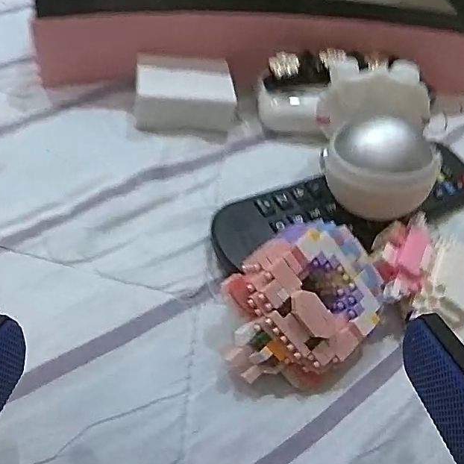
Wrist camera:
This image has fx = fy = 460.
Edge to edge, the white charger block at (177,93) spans 1.9 in.
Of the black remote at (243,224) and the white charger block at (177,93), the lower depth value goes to the black remote.
